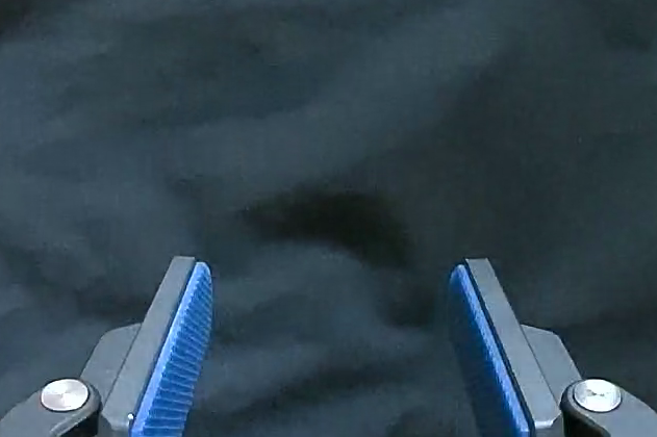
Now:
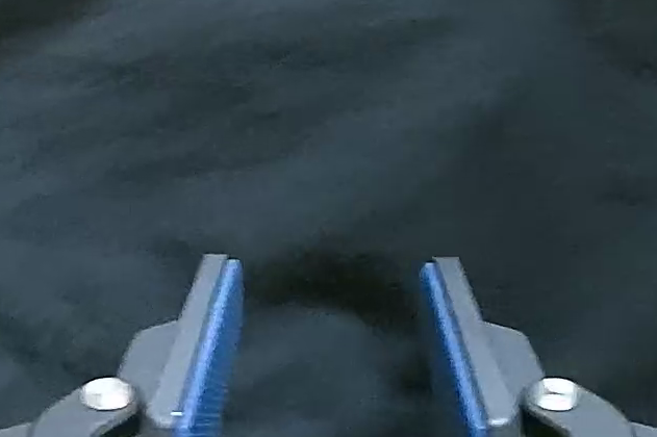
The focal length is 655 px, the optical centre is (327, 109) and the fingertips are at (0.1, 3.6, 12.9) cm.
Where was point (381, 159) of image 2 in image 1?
[383, 112]
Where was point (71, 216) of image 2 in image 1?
[88, 157]
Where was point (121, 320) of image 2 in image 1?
[130, 252]
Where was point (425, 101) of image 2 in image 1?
[426, 62]
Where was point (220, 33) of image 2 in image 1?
out of view
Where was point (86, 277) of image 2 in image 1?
[100, 212]
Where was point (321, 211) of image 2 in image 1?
[324, 154]
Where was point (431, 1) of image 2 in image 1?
out of view
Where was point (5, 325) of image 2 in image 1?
[16, 255]
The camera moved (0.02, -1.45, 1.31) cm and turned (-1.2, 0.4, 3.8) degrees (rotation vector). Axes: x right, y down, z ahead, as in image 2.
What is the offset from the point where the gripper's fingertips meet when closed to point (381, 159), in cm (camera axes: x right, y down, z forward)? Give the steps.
Match in image 1: (383, 112)
Lens distortion: small
Without the rotation = (383, 112) rotated by (1.2, -0.4, -3.8) degrees = (378, 95)
Shift in y = 95 - 159 = -64 px
Pixels from centre = 95 - 109 = -14 px
Depth = (focal length · move down - pixels from centre · move ahead) / shift = (655 · (-1.45) - (-14) · 1.31) / (-64) = (-949.75 - (-18.34)) / (-64) = -931.41 / (-64) = 14.6 cm
Right of the camera = (x - centre x) · depth / focal length = (381 - 327) · 14.6 / 655 = 1.2 cm
Down from the camera = (y - centre y) · depth / focal length = (159 - 109) · 14.6 / 655 = 1.1 cm
From the fingertips = (right, down, depth) - fingertips = (1.2, 1.1, 14.6) - (0.1, 3.6, 12.9) = (1.1, -2.5, 1.7) cm
Would the fingertips close on that exact spot? no
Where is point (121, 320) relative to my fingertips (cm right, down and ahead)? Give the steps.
Match in image 1: (130, 252)
Lens distortion: too large to triangulate
Estimated depth ≈ 14.2 cm
Right of the camera ≈ -4.8 cm
Down from the camera ≈ 5.0 cm
From the fingertips = (right, down, depth) - fingertips = (-4.8, 5.0, 14.2) - (0.1, 3.6, 12.9) = (-4.9, 1.4, 1.3) cm
Would the fingertips close on that exact spot? maybe
